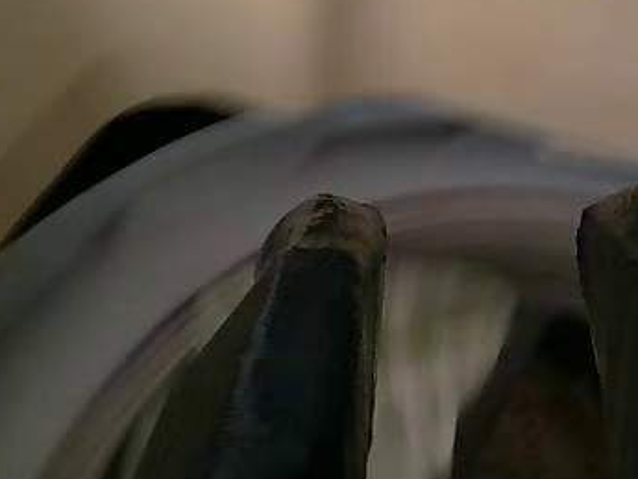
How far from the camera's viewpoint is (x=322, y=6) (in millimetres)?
219

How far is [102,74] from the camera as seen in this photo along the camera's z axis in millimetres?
229

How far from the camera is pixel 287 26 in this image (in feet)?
0.735

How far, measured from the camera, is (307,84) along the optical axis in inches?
9.27

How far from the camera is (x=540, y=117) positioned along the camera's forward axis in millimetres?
228

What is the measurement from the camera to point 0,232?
210 mm

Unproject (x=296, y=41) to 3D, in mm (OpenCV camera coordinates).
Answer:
(-6, -60, 227)

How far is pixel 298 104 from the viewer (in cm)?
24.1

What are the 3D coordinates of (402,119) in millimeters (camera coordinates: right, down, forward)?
(27, -39, 242)

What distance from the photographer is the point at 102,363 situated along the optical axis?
0.780ft

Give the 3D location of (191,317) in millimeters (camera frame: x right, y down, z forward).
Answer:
(-40, 24, 253)

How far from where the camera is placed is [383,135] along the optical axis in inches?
9.77

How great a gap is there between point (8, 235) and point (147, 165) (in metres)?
0.050

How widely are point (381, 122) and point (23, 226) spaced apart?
0.359 ft
